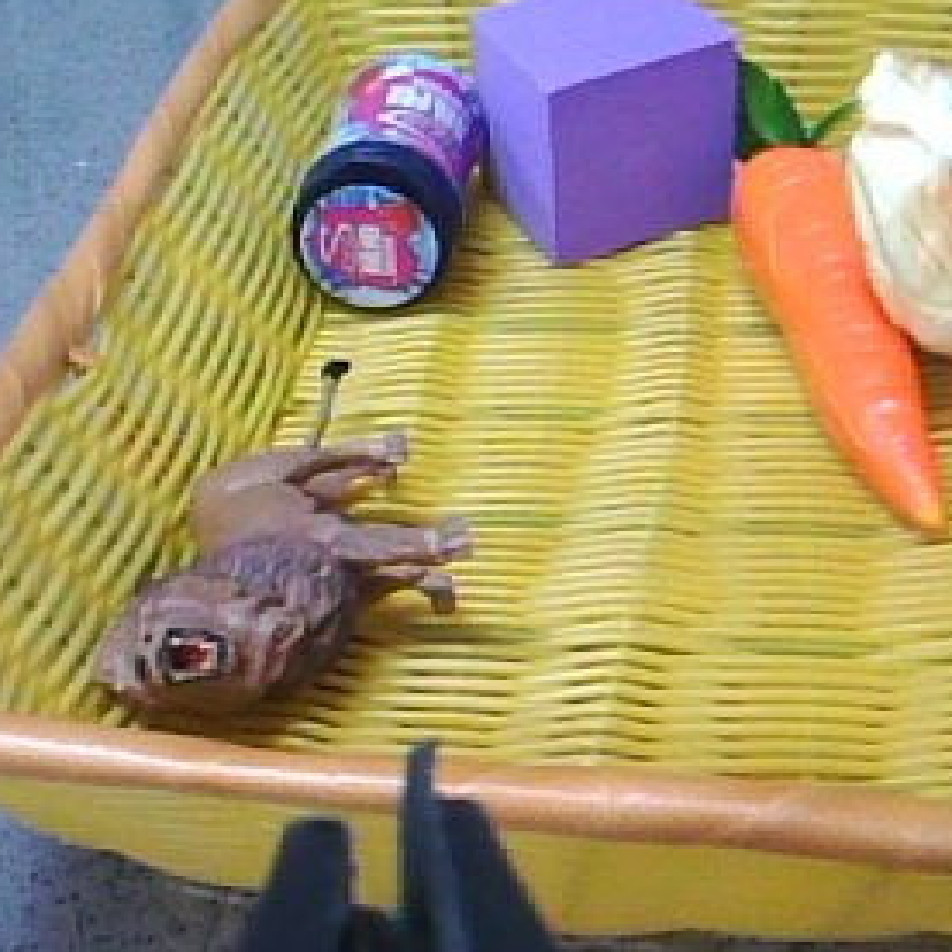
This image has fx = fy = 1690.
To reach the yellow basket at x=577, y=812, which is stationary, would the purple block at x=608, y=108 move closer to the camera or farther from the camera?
Closer.
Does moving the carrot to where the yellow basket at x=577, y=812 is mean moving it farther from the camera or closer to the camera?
Closer.
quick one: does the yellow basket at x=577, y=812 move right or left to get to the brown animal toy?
Left.
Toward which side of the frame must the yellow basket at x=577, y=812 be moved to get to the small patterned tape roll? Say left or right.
Left.
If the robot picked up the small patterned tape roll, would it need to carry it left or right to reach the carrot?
Right.
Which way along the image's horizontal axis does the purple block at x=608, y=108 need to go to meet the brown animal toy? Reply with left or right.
Left.
